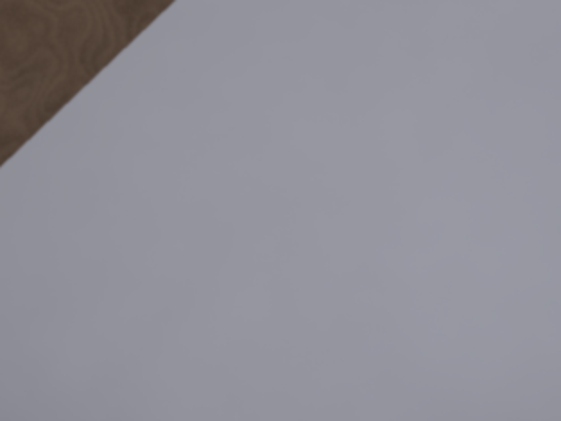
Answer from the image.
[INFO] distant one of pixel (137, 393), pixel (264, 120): pixel (264, 120)
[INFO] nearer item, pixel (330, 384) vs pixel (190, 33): pixel (330, 384)
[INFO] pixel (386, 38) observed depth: 22 cm
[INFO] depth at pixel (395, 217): 19 cm
